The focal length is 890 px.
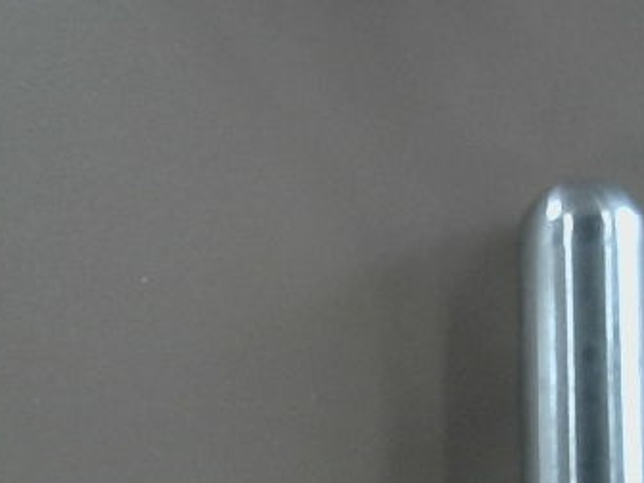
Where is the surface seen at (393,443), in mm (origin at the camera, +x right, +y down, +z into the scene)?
(14, 40, 174)

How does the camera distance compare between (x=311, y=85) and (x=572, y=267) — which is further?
(x=311, y=85)

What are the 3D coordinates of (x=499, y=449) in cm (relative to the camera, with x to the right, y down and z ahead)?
(3.4, 4.1, 17.1)

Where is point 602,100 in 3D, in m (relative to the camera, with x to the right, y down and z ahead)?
(0.056, -0.028, 0.174)

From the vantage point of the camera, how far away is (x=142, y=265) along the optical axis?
185 mm

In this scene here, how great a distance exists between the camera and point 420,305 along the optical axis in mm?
176

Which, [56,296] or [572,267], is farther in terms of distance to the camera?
[56,296]

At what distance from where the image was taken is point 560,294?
159 millimetres

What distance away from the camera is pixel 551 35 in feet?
0.579

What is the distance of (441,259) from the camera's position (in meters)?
0.176

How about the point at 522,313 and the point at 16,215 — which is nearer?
the point at 522,313

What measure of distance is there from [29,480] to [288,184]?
0.078 m

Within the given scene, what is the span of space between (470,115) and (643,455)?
0.241ft

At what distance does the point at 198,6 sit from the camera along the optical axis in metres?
0.188

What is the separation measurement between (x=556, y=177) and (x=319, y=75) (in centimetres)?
5.2

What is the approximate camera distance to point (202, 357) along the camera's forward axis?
0.595ft

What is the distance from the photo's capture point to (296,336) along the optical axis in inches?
7.04

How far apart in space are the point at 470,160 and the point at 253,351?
5.8cm

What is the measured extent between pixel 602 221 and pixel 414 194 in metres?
0.039

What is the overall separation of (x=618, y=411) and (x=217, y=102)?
99mm

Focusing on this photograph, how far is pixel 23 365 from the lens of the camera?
0.187 m
